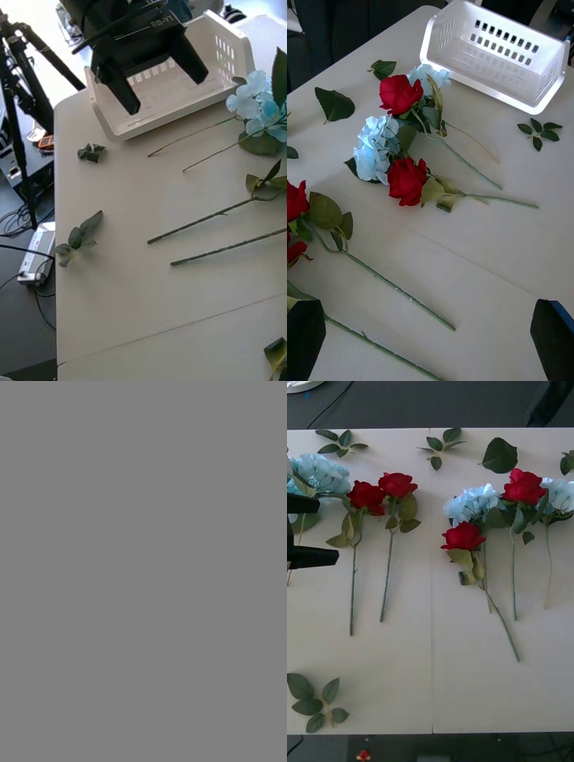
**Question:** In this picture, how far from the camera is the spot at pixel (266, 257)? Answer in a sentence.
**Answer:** The distance between the camera and the spot at pixel (266, 257) comes out to 20.7in.

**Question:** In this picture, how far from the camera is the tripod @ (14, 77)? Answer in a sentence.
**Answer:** The distance between the camera and the tripod @ (14, 77) comes out to 44.8in.

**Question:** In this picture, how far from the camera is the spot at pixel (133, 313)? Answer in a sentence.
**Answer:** The distance between the camera and the spot at pixel (133, 313) comes out to 20.6in.

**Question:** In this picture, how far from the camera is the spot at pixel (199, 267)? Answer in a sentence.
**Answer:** The distance between the camera and the spot at pixel (199, 267) comes out to 21.6in.

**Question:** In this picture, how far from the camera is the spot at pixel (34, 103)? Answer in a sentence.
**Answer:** The distance between the camera and the spot at pixel (34, 103) comes out to 46.9in.

